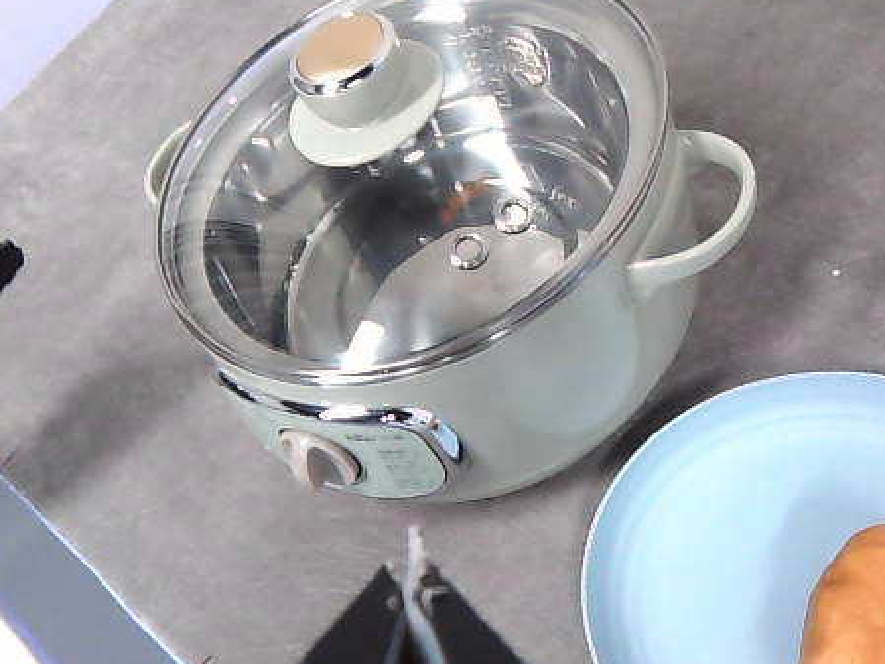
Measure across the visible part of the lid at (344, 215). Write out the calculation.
Actual size ≈ 22.9 cm
Endpoints: (185, 322), (638, 20)
Apparent size = √((638 - 185)² + (322 - 20)²) = 544 px
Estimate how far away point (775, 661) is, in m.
0.365
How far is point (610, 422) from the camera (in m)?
0.405
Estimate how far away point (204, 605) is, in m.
0.474
